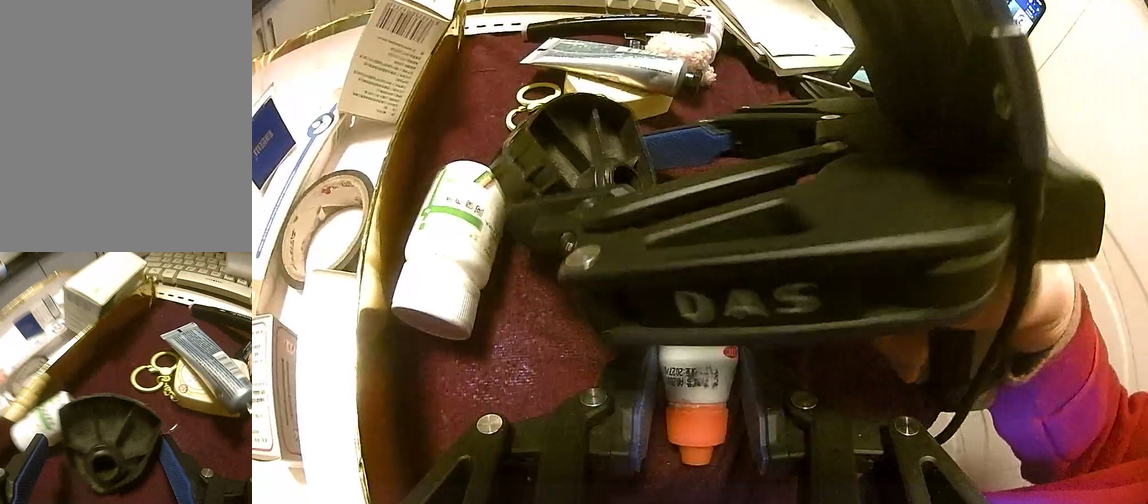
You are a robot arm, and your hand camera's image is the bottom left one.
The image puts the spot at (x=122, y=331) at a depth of 20.2 centimeters.
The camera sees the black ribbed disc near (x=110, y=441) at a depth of 10.2 centimeters.
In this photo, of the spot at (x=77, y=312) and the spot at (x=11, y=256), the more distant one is the spot at (x=11, y=256).
